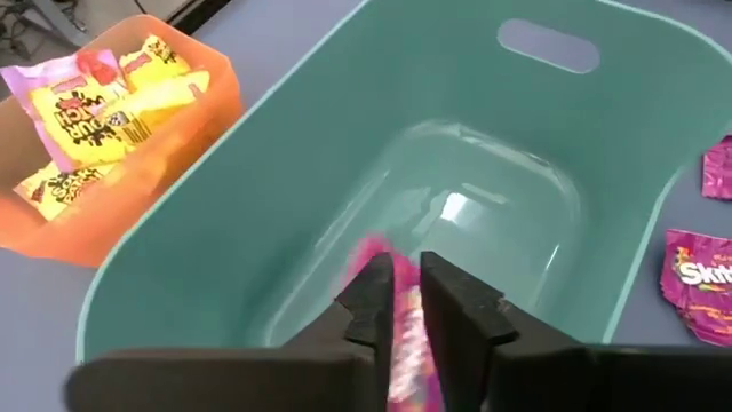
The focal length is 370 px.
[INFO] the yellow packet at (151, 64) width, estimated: 41 millimeters
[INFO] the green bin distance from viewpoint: 303 millimeters
